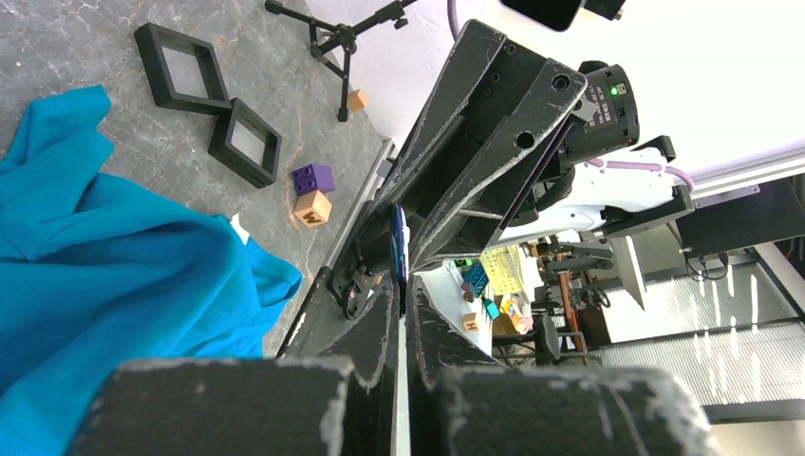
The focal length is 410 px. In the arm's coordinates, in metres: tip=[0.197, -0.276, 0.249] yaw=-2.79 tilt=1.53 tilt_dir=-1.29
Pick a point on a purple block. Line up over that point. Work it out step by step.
Purple block: pixel (314, 180)
Where the gripper would land: (160, 349)
Gap right in the picture ~ 0.148 m
Gap up in the picture ~ 0.261 m
Picture right, in the arm's axes = (cos(yaw), sin(yaw)) = (cos(-2.79), sin(-2.79)) = (-0.939, -0.344)
Picture up, in the arm's axes = (-sin(yaw), cos(yaw)) = (0.344, -0.939)
Move = gap right * picture right + gap up * picture up = 0.148 * (-0.939, -0.344) + 0.261 * (0.344, -0.939) = (-0.049, -0.296) m
Target = tip + move = (0.197, -0.276) + (-0.049, -0.296) = (0.148, -0.572) m
Distance to move = sqrt((-0.049)**2 + (-0.296)**2) = 0.300 m
Already lined up (within 0.02 m)? 0.300 >= 0.02, so no
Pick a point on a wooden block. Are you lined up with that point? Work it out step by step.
Wooden block: pixel (314, 206)
Where the gripper would land: (160, 349)
Gap right in the picture ~ 0.157 m
Gap up in the picture ~ 0.228 m
Picture right, in the arm's axes = (cos(yaw), sin(yaw)) = (cos(-2.79), sin(-2.79)) = (-0.939, -0.344)
Picture up, in the arm's axes = (-sin(yaw), cos(yaw)) = (0.344, -0.939)
Move = gap right * picture right + gap up * picture up = 0.157 * (-0.939, -0.344) + 0.228 * (0.344, -0.939) = (-0.069, -0.268) m
Target = tip + move = (0.197, -0.276) + (-0.069, -0.268) = (0.128, -0.544) m
Distance to move = sqrt((-0.069)**2 + (-0.268)**2) = 0.277 m
Lined up (within 0.02 m)? 0.277 >= 0.02, so no
